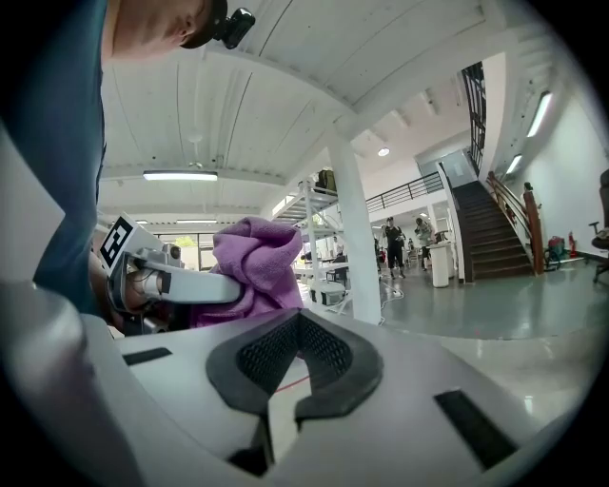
- what depth is pixel x=417, y=164 at
- Around 5.07 metres.
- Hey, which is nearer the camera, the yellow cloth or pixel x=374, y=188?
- There isn't a yellow cloth in this view.
